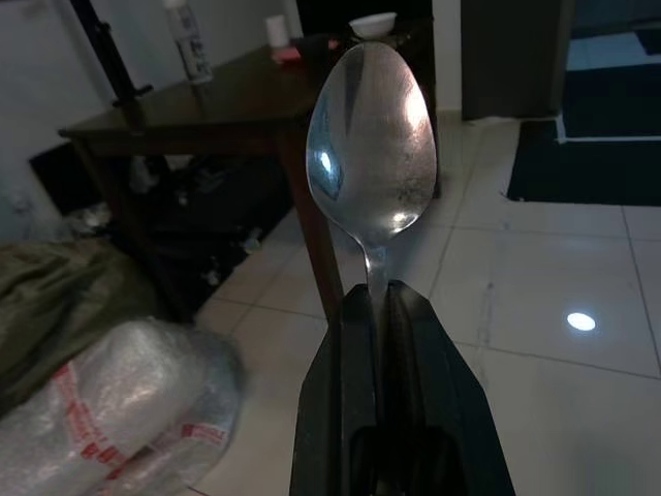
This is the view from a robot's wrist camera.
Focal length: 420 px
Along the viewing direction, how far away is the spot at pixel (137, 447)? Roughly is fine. 84 cm
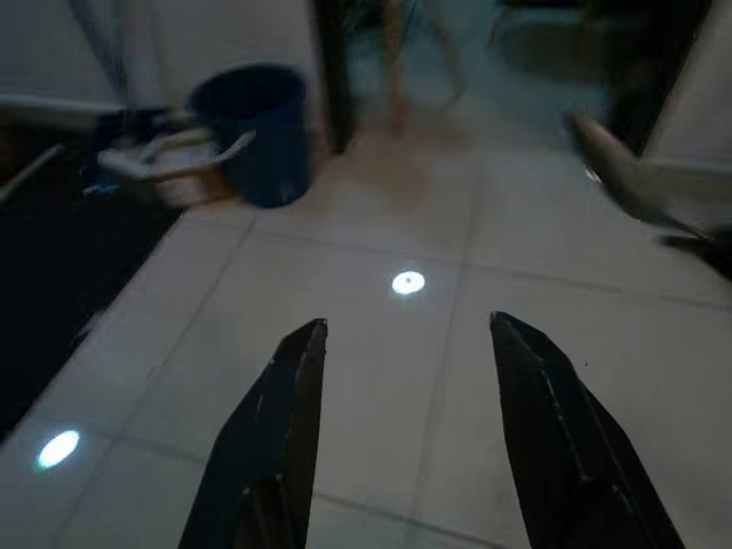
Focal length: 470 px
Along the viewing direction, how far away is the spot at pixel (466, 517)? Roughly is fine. 77 cm
